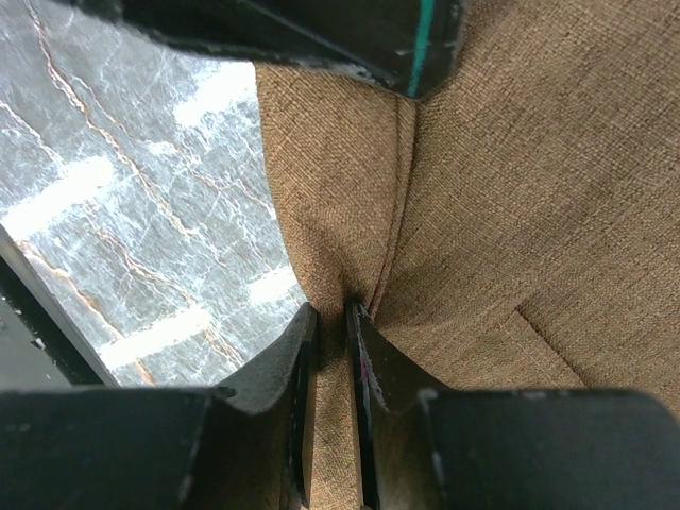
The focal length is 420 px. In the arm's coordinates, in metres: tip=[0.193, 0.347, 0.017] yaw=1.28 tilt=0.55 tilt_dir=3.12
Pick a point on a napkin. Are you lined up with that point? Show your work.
Napkin: at (532, 182)
Going straight down, the gripper lands at: (332, 314)
Gap right in the image ≈ 0.062 m
Gap up in the image ≈ 0.048 m
Image right, in the arm's axes = (cos(yaw), sin(yaw)) = (cos(1.28), sin(1.28)) = (0.287, 0.958)
Image up, in the arm's axes = (-sin(yaw), cos(yaw)) = (-0.958, 0.287)
Move = gap right × image right + gap up × image up = 0.062 × (0.287, 0.958) + 0.048 × (-0.958, 0.287) = (-0.028, 0.073) m
Goal = tip + move = (0.193, 0.347) + (-0.028, 0.073) = (0.165, 0.420) m
Distance to move = √((-0.028)² + 0.073²) = 0.078 m
Lined up (within 0.02 m)? 0.078 ≥ 0.02, so no
